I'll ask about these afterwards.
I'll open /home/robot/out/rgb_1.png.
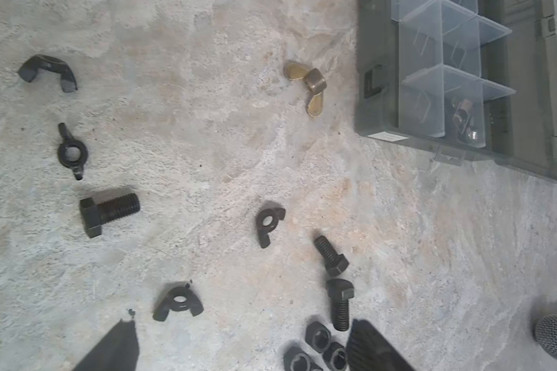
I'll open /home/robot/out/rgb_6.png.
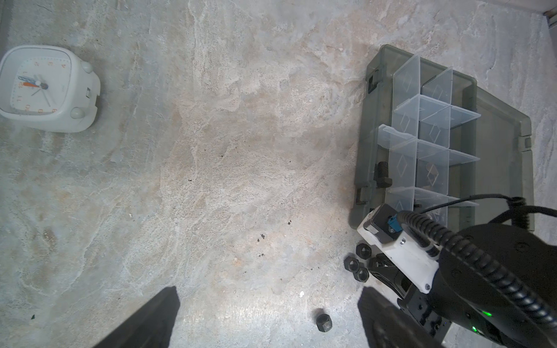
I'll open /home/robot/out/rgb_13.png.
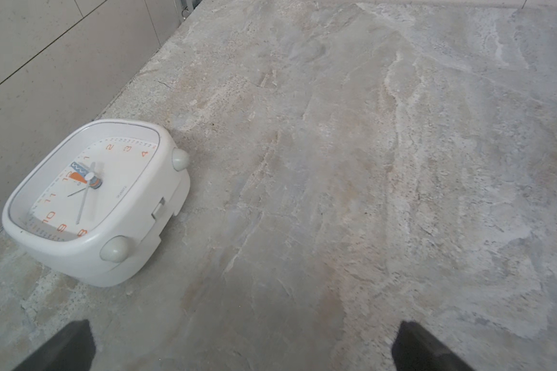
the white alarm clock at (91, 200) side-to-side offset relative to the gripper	left 85 millimetres
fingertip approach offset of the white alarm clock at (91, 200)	93 millimetres
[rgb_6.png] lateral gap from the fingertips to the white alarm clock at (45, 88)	left 269 millimetres
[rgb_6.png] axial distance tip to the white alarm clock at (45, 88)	202 millimetres
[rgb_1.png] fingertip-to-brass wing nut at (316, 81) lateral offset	right 76 millimetres
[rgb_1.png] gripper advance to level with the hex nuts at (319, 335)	134 millimetres
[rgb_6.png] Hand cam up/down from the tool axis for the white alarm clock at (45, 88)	up
